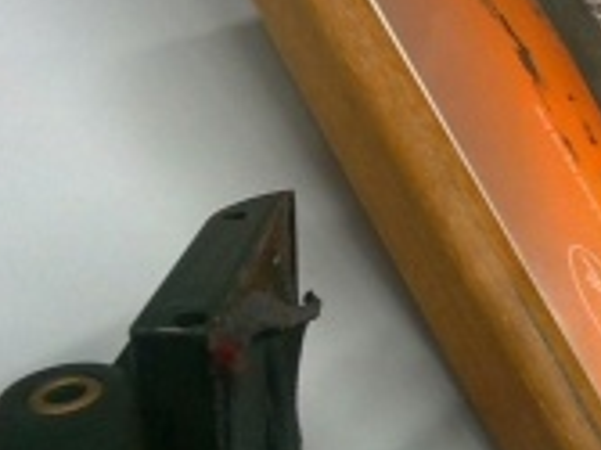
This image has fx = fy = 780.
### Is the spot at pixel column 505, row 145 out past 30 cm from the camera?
no

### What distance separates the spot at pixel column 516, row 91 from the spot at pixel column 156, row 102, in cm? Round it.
9 cm

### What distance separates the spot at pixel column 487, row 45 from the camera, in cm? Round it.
17 cm

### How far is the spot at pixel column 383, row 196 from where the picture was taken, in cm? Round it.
15 cm

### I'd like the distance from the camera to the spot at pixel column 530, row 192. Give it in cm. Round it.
15 cm

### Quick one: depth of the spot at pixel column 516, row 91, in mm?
163 mm

